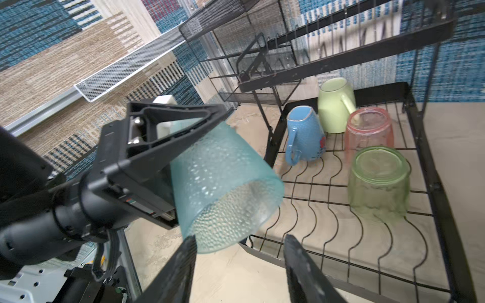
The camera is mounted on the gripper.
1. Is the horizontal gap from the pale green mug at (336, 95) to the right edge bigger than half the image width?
no
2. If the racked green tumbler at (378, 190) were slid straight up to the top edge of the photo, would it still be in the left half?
no
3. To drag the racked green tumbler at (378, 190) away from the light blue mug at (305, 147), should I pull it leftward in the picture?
no
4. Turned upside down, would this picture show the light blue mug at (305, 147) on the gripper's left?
yes
